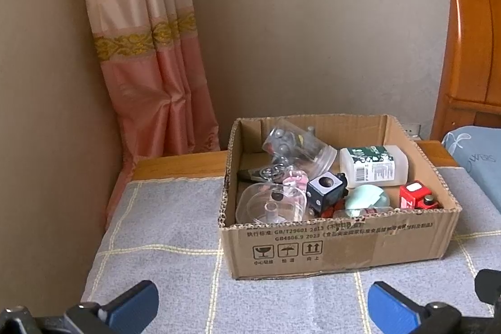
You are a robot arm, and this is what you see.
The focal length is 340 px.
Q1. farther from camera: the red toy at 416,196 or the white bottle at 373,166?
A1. The white bottle.

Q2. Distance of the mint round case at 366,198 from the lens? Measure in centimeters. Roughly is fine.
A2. 39 centimeters.

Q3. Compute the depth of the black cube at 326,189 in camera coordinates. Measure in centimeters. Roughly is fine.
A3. 36 centimeters.

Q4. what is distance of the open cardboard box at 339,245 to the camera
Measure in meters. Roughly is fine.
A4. 0.32 meters.

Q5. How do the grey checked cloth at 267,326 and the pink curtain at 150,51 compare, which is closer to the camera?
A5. The grey checked cloth.

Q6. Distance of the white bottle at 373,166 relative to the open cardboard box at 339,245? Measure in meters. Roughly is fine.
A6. 0.14 meters.

